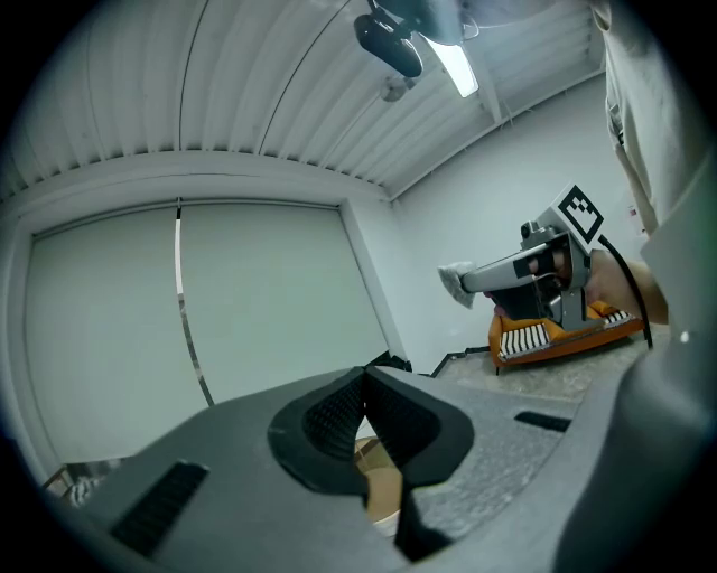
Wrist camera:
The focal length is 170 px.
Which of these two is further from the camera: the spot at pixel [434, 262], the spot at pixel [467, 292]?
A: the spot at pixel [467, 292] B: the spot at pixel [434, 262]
B
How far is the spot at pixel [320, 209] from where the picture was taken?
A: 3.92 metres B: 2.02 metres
B
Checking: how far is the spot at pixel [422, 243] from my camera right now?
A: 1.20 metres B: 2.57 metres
B
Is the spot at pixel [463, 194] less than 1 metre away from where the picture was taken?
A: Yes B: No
B
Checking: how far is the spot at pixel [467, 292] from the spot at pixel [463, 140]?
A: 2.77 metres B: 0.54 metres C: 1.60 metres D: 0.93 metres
A
